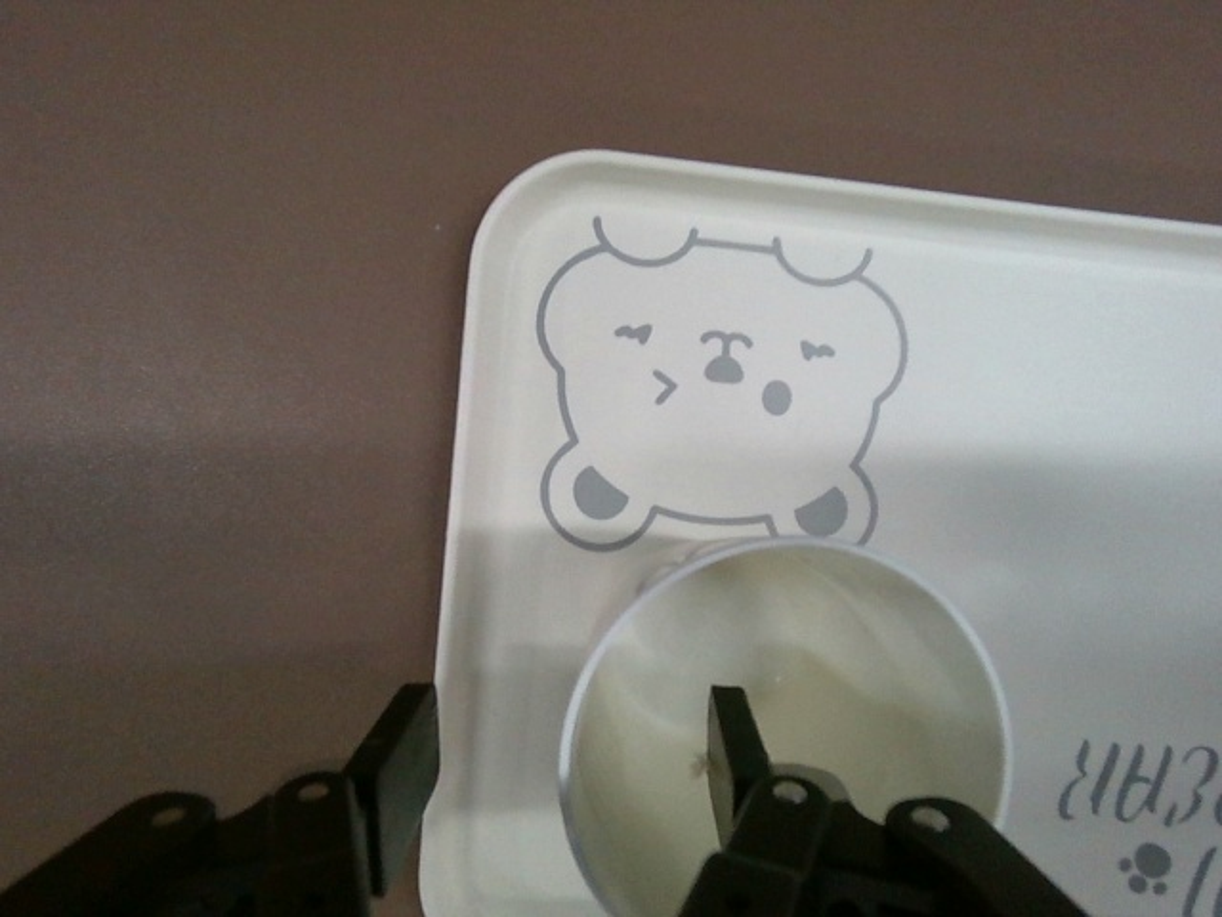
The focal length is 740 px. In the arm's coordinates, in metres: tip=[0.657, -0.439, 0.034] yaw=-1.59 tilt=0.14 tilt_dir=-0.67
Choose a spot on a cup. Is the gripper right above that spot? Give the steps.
Cup: pixel (821, 652)
Where the gripper would land: (570, 746)
Error right in the image ≈ 0.066 m
Error up in the image ≈ 0.014 m
Image right, in the arm's axes = (cos(yaw), sin(yaw)) = (cos(-1.59), sin(-1.59)) = (-0.019, -1.000)
Image up, in the arm's axes = (-sin(yaw), cos(yaw)) = (1.000, -0.019)
Move = error right × image right + error up × image up = 0.066 × (-0.019, -1.000) + 0.014 × (1.000, -0.019) = (0.013, -0.066) m
New position = tip + move = (0.657, -0.439) + (0.013, -0.066) = (0.670, -0.505) m
Length of the move = √(0.013² + (-0.066)²) = 0.067 m
Lined up (within 0.02 m)? 0.067 ≥ 0.02, so no
